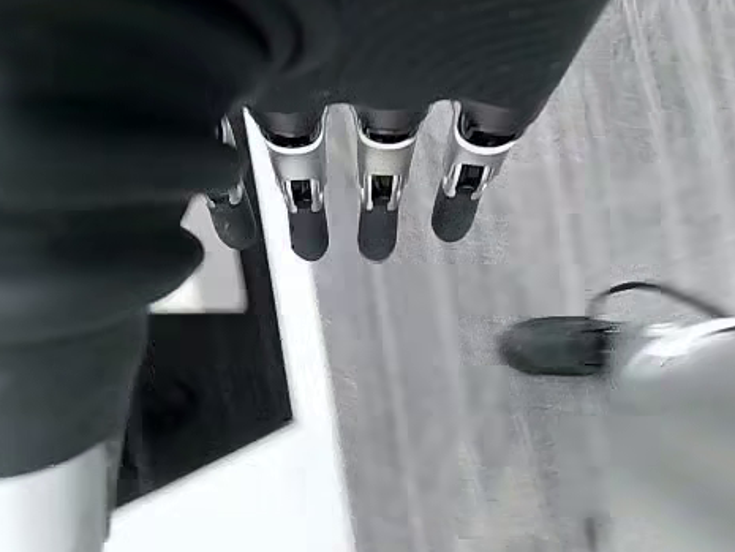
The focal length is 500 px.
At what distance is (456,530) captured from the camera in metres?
0.64

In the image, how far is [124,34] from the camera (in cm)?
4.8

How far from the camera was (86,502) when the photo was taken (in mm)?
85

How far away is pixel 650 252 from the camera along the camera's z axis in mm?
583

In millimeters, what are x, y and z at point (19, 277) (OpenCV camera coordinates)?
(-41, 0, 56)

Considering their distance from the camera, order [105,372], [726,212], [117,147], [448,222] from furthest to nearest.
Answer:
[726,212] → [448,222] → [105,372] → [117,147]

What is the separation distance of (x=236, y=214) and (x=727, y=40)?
62.4cm

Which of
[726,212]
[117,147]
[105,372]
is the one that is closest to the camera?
[117,147]

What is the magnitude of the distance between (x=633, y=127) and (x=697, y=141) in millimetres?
66

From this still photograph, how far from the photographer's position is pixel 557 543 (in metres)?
0.60

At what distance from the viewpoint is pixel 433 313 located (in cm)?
64.6

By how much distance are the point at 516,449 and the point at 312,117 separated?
1.959 feet

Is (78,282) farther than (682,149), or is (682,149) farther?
(682,149)

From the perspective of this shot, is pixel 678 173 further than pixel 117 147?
Yes

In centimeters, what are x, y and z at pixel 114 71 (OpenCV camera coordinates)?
(-2.5, -2.0, 5.0)

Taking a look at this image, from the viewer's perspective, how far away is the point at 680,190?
0.58 meters

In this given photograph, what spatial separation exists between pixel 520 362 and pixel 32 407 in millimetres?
514

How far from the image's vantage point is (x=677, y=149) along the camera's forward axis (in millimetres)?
578

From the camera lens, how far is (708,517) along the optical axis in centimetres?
15.0

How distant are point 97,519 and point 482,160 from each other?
0.406 ft

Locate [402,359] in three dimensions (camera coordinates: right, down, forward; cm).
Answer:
(4.7, 11.4, 65.7)

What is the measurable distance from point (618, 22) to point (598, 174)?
16.7cm

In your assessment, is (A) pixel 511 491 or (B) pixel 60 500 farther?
(A) pixel 511 491
